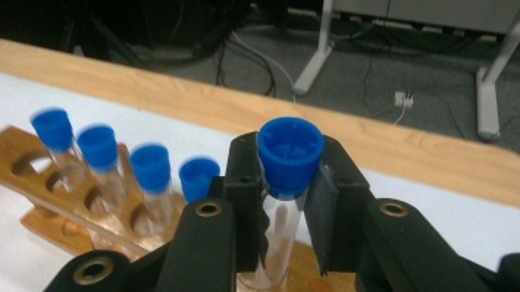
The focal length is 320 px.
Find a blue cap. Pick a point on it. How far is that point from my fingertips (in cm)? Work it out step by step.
Where the fingertips would meet: pixel (275, 161), depth ≈ 11.2 cm
Blue cap: pixel (291, 140), depth ≈ 9.0 cm
Ahead = object depth − fingertip depth = 9.0 − 11.2 = -2.2 cm
Right of the fingertips ≈ 0.3 cm
Down from the fingertips ≈ -0.7 cm
Total distance = √(ahead² + right² + down²) = √((-2.2)² + 0.3² + (-0.7)²) = 2.3 cm
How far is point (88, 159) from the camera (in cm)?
14.5
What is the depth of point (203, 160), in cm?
13.0
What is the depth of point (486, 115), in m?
1.254
